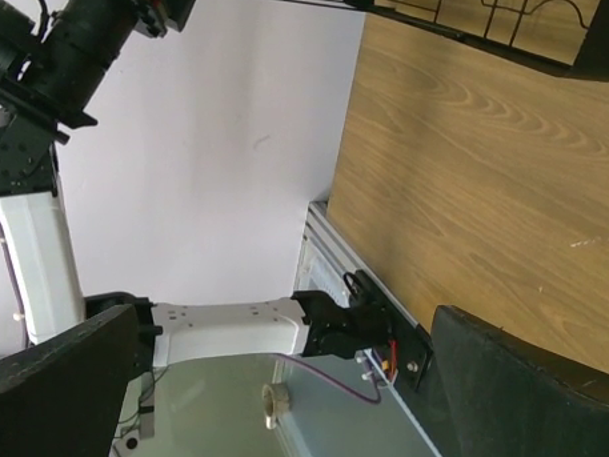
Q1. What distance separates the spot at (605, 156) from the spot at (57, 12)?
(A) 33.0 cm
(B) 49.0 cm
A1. (B) 49.0 cm

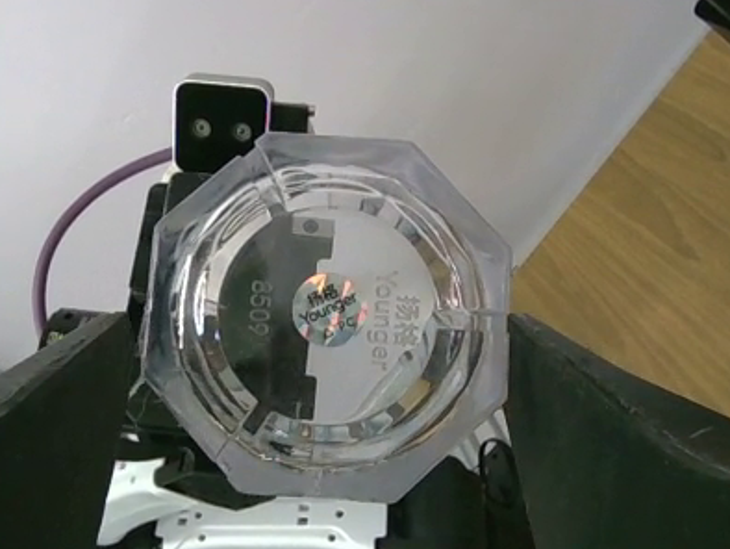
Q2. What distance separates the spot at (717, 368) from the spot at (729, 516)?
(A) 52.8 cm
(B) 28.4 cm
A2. (A) 52.8 cm

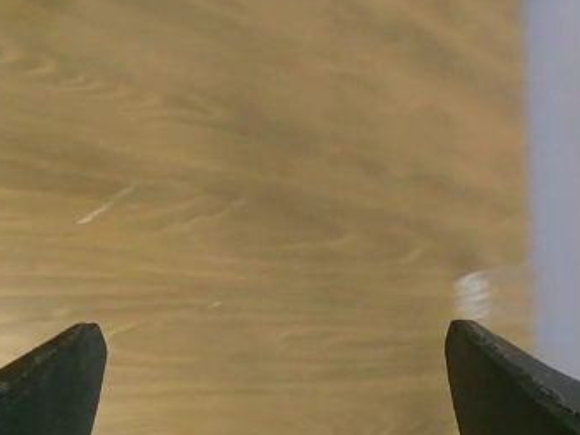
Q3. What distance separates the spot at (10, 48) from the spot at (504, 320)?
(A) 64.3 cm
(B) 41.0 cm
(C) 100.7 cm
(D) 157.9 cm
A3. (A) 64.3 cm

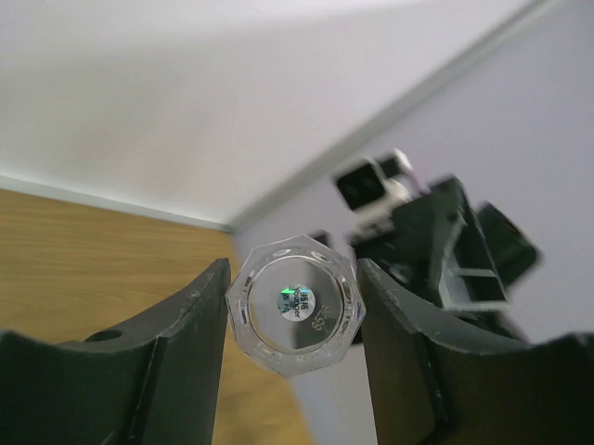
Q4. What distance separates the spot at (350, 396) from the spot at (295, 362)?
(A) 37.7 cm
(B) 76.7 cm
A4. (B) 76.7 cm

